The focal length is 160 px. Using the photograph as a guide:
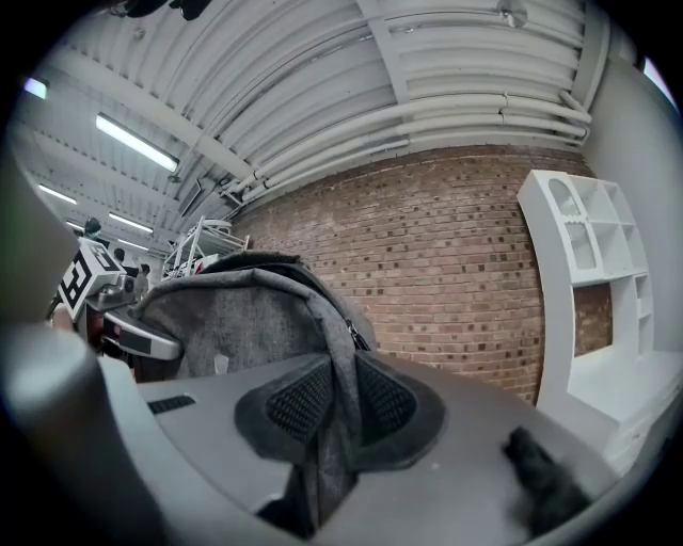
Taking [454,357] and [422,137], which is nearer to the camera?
[454,357]

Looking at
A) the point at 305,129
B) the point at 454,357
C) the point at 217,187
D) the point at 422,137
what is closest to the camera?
the point at 454,357

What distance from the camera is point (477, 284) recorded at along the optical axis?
2.680 feet

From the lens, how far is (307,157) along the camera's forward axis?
1346mm

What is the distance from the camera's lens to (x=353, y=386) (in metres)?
0.094

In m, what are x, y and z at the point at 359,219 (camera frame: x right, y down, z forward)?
(0.120, -0.435, 1.283)

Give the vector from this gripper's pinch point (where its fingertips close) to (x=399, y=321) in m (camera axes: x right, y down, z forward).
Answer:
(0.357, 0.261, 0.867)

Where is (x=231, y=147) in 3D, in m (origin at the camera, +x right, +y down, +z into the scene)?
(-1.381, -1.518, 1.432)

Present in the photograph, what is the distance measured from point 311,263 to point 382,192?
2.828 ft

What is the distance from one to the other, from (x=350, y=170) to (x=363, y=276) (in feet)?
3.652

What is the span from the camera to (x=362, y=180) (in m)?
1.370

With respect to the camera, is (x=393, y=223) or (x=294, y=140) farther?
(x=294, y=140)

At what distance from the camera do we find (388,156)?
1299 millimetres

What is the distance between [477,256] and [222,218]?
10.893 feet

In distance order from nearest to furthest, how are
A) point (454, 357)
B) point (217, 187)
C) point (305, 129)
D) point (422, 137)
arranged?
point (454, 357) → point (422, 137) → point (305, 129) → point (217, 187)

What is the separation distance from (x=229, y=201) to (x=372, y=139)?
6.718ft

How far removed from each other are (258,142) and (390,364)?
2285 mm

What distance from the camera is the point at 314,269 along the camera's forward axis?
4.453ft

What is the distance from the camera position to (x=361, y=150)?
1239mm

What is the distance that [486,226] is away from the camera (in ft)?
2.791

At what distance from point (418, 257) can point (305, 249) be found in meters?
0.965

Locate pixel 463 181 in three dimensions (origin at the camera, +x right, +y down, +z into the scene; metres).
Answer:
(0.906, -0.689, 0.970)

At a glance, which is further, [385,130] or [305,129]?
[305,129]

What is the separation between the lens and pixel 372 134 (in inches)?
42.62

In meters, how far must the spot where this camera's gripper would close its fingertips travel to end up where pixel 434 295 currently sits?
0.993

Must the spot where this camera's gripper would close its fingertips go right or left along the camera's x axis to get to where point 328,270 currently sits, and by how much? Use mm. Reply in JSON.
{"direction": "left", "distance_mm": 125}

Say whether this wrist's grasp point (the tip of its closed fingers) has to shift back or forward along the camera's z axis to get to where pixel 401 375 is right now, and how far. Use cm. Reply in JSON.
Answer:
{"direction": "back", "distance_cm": 3.7}
